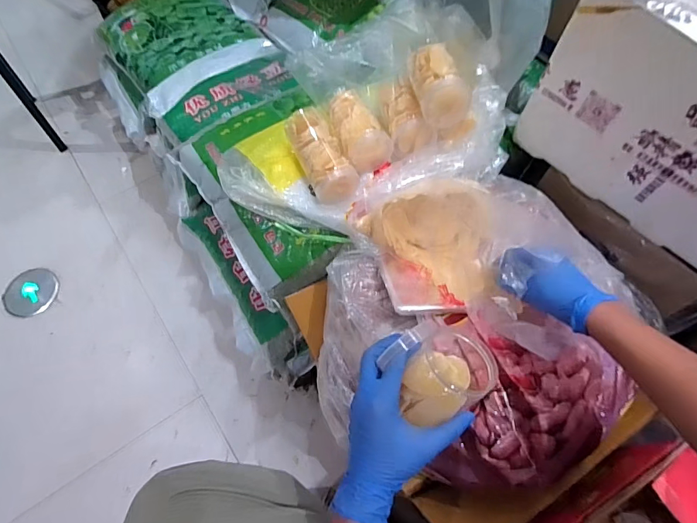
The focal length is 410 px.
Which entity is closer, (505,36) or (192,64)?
(505,36)

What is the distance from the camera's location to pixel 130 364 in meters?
1.116

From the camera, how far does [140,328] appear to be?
116.2 centimetres

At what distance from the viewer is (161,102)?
95.9 centimetres

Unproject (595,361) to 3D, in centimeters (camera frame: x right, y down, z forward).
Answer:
(31.4, 13.0, 54.8)

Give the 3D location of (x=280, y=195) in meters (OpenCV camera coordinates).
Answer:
(-0.116, -0.108, 0.677)

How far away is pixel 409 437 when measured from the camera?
15.96 inches

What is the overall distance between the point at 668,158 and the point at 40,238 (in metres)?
1.572

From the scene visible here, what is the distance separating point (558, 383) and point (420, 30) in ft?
2.033

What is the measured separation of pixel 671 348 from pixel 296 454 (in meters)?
0.862

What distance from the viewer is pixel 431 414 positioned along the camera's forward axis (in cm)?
41.4

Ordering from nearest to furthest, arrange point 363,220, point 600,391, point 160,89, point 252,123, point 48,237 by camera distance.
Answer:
point 600,391, point 363,220, point 252,123, point 160,89, point 48,237

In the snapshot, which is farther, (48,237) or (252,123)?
(48,237)

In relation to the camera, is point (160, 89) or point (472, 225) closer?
point (472, 225)

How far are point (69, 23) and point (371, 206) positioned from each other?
1.798m

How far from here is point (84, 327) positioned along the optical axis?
1.138 meters

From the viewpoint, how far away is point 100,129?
144.3 centimetres

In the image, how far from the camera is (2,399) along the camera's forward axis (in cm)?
97.5

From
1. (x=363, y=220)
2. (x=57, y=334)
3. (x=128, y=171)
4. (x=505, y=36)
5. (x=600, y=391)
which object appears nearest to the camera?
(x=600, y=391)

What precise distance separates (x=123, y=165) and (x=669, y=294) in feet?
5.087

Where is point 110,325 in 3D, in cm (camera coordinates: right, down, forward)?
(-71.2, 19.2, 115.3)

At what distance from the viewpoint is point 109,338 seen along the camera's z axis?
1135 millimetres

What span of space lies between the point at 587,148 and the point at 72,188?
148.2cm
